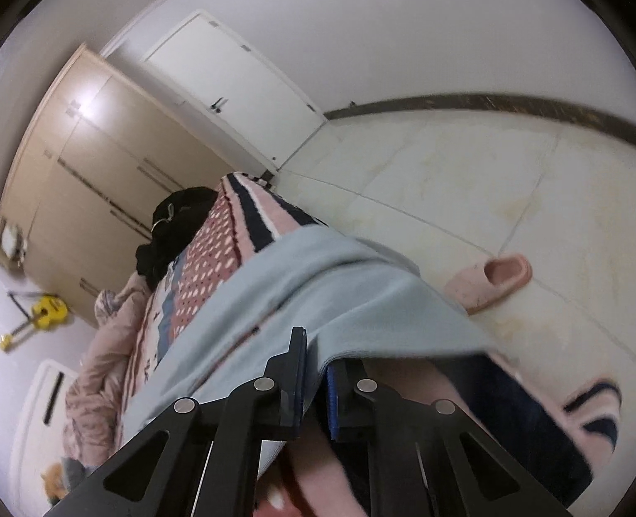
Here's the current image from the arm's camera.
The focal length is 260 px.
Could you estimate how far the spot at pixel <373, 80> is from the camera? Answer: Approximately 4.8 feet
the spot at pixel <438, 112> further than 9 feet from cam
True or false? Answer: False
How far from the spot at pixel <378, 147> is the spot at pixel <266, 138>? Answer: Approximately 4.8 feet
Distance from the spot at pixel <235, 131> to the spot at pixel <461, 178>? Answer: Approximately 7.3 feet
what's the real distance the spot at pixel <373, 80> to the spot at pixel <157, 101> Answer: Approximately 5.4 feet
What's the camera depth reading for the spot at pixel <266, 138>? Answer: Approximately 8.0 feet
What's the range from the camera to the spot at pixel <235, 131>? Answer: Approximately 7.5 feet
